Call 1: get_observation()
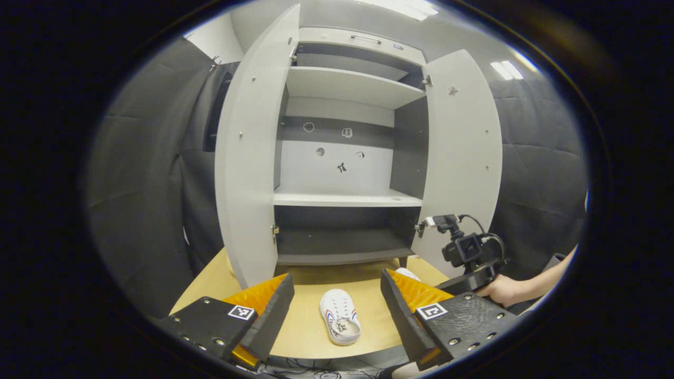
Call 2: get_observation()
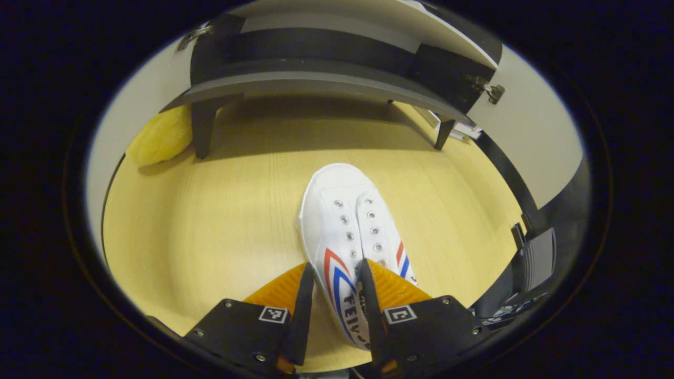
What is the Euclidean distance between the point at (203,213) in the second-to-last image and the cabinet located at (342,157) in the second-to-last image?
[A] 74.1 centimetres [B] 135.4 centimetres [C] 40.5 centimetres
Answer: [A] 74.1 centimetres
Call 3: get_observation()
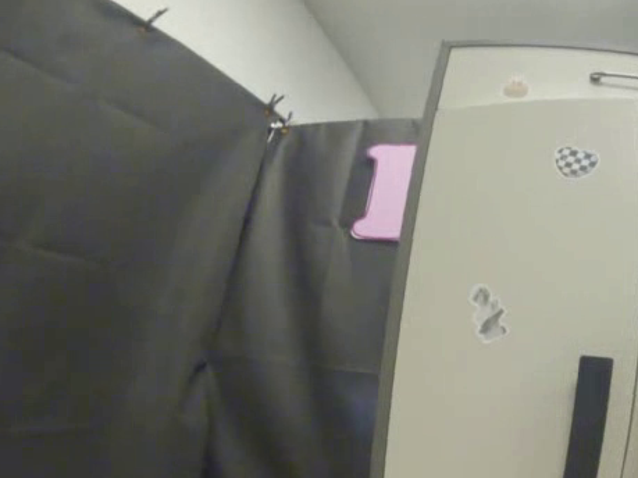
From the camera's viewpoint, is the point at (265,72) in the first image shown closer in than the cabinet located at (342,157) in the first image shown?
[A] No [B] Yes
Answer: [B] Yes
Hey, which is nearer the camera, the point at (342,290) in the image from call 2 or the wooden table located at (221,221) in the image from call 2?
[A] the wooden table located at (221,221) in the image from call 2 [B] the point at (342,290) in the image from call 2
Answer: [B] the point at (342,290) in the image from call 2
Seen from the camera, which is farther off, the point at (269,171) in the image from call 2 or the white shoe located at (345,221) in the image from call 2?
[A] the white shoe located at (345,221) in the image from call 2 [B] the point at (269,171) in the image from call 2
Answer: [B] the point at (269,171) in the image from call 2
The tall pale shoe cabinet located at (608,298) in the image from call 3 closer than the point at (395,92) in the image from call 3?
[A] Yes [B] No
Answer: [A] Yes
